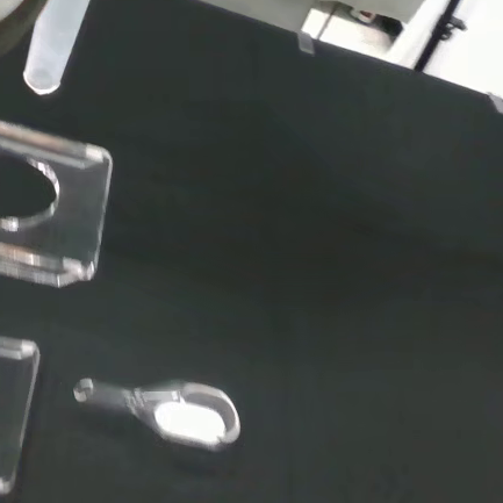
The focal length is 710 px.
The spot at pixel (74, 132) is 0.0 cm above the table.
